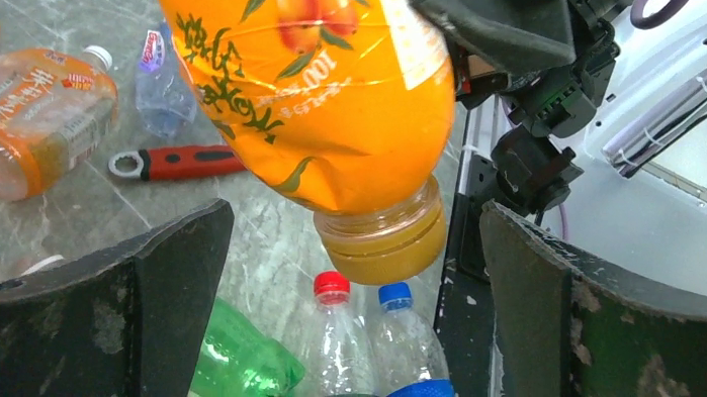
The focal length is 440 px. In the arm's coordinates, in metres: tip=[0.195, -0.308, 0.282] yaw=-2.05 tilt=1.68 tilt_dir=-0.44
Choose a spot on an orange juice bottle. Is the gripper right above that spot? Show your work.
Orange juice bottle: at (312, 54)
Spot straight below the gripper: (354, 208)
Offset right in the image ≈ -0.029 m
Offset up in the image ≈ -0.013 m (measured in the arm's xy plane; from this camera angle, the point appears above the landing spot)
Image right, in the arm's axes = (cos(yaw), sin(yaw)) = (cos(-2.05), sin(-2.05)) = (-0.461, -0.887)
Image up, in the arm's axes = (-sin(yaw), cos(yaw)) = (0.887, -0.461)
Move = offset right · image right + offset up · image up = -0.029 · (-0.461, -0.887) + (-0.013) · (0.887, -0.461) = (0.002, 0.032) m
Target = tip + move = (0.195, -0.308) + (0.002, 0.032) = (0.197, -0.276) m
Length of the move = √(0.002² + 0.032²) = 0.032 m
Lined up (within 0.02 m)? 0.032 ≥ 0.02, so no
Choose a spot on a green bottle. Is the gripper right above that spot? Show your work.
Green bottle: at (246, 367)
Spot straight below the gripper: (354, 208)
Offset right in the image ≈ -0.011 m
Offset up in the image ≈ 0.017 m (measured in the arm's xy plane; from this camera angle, the point appears below the landing spot)
Image right, in the arm's axes = (cos(yaw), sin(yaw)) = (cos(-2.05), sin(-2.05)) = (-0.461, -0.887)
Image up, in the arm's axes = (-sin(yaw), cos(yaw)) = (0.887, -0.461)
Move = offset right · image right + offset up · image up = -0.011 · (-0.461, -0.887) + 0.017 · (0.887, -0.461) = (0.020, 0.002) m
Target = tip + move = (0.195, -0.308) + (0.020, 0.002) = (0.215, -0.306) m
Length of the move = √(0.020² + 0.002²) = 0.02010 m
Lined up (within 0.02 m)? 0.02010 ≥ 0.02, so no
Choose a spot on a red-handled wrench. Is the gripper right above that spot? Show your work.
Red-handled wrench: at (181, 162)
Spot straight below the gripper: (354, 208)
Offset right in the image ≈ -0.112 m
Offset up in the image ≈ 0.210 m
Image right, in the arm's axes = (cos(yaw), sin(yaw)) = (cos(-2.05), sin(-2.05)) = (-0.461, -0.887)
Image up, in the arm's axes = (-sin(yaw), cos(yaw)) = (0.887, -0.461)
Move = offset right · image right + offset up · image up = -0.112 · (-0.461, -0.887) + 0.210 · (0.887, -0.461) = (0.238, 0.003) m
Target = tip + move = (0.195, -0.308) + (0.238, 0.003) = (0.433, -0.305) m
Length of the move = √(0.238² + 0.003²) = 0.238 m
Lined up (within 0.02 m)? 0.238 ≥ 0.02, so no
